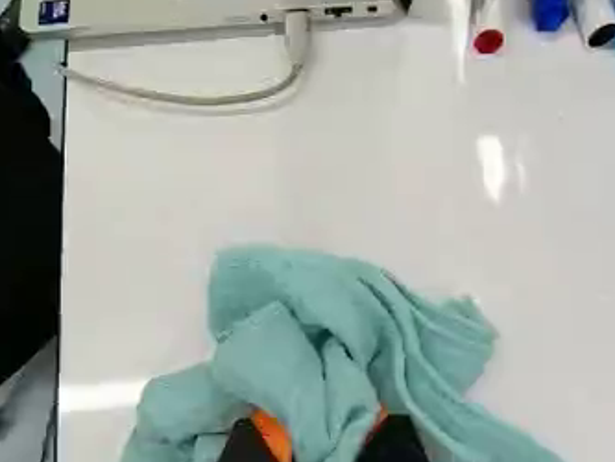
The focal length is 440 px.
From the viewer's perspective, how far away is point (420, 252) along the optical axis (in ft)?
0.742

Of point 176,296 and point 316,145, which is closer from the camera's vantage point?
point 176,296

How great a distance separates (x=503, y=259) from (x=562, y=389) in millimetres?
69

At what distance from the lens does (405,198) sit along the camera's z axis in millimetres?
240

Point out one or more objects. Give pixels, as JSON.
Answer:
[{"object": "pale cable", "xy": [215, 100]}]

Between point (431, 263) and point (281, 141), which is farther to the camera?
point (281, 141)

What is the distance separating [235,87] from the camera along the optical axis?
0.274 metres

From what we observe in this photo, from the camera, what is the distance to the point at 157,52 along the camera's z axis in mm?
287

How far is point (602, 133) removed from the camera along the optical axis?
0.255 metres

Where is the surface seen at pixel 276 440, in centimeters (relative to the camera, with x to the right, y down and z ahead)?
(-1.0, 6.4, 12.6)

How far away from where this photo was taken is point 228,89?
27.3 cm

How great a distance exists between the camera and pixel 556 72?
0.898ft

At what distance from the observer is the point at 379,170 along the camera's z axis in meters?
0.248

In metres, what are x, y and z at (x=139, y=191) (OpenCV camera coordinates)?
(-0.088, -0.019, 0.244)

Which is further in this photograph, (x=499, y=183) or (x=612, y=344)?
(x=499, y=183)

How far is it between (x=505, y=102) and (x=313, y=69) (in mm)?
110

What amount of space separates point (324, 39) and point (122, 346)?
0.679ft

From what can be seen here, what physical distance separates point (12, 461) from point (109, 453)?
0.975 meters
